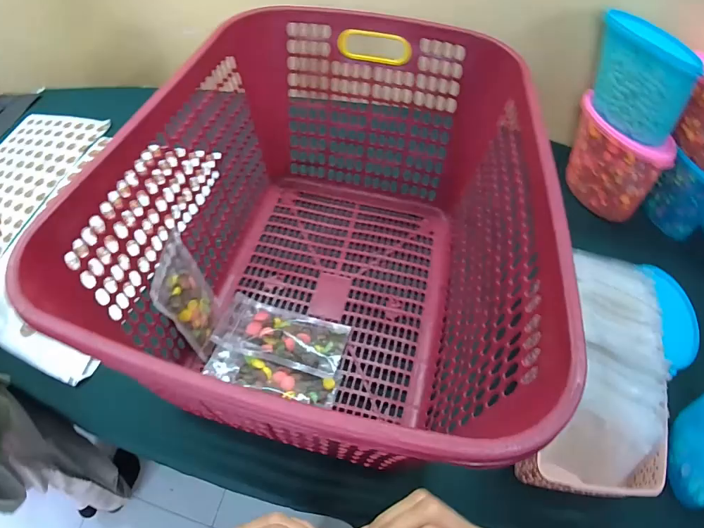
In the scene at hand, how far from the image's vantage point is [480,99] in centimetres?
56.9

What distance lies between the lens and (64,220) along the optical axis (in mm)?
310

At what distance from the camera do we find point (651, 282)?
21.55 inches

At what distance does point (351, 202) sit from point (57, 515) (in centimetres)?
124.4

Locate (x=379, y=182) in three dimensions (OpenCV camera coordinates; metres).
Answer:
(0.050, -0.138, 0.735)

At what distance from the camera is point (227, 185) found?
1.973ft

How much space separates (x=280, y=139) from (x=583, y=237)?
0.667 meters

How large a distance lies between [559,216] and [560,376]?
14.3 cm

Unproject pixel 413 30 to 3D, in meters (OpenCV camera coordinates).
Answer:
(0.101, -0.326, 0.545)

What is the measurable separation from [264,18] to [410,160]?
31.5cm

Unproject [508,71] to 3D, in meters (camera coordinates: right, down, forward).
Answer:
(0.213, -0.244, 0.496)

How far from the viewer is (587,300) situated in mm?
510

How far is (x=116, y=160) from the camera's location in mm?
364

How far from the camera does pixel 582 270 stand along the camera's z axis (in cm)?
53.2

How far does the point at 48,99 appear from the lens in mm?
921

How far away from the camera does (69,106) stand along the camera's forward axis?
0.893m
